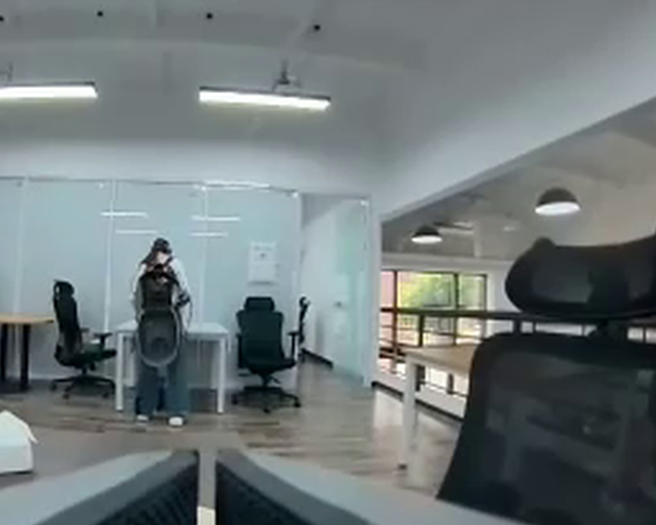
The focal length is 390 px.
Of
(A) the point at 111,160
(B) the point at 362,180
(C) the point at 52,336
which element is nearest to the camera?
(C) the point at 52,336

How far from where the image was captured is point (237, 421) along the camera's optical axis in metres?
3.062

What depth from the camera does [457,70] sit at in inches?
139.15

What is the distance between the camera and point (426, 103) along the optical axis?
4050mm

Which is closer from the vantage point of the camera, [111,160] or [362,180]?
[111,160]

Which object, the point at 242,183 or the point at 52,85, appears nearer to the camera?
the point at 52,85

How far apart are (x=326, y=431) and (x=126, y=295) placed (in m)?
2.539

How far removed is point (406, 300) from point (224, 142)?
12.690 feet

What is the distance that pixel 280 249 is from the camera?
4412 millimetres

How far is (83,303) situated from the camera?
11.965 ft

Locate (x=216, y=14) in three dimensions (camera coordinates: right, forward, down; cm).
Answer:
(-94.4, 324.5, -242.5)

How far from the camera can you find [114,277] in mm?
3783

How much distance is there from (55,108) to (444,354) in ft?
15.581

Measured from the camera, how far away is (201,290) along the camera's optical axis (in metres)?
4.090

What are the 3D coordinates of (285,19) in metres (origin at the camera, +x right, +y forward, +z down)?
(-0.298, 3.454, -2.390)

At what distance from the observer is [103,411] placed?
2794mm

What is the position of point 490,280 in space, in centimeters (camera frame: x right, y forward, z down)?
(290.4, 703.8, 31.1)

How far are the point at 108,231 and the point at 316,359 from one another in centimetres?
378.3

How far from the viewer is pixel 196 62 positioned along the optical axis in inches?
148.38

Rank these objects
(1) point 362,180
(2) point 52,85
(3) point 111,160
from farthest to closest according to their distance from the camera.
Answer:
1. (1) point 362,180
2. (3) point 111,160
3. (2) point 52,85

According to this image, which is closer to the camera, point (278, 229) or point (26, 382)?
point (26, 382)

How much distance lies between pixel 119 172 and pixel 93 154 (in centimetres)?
39.6

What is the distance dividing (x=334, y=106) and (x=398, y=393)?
139.70 inches
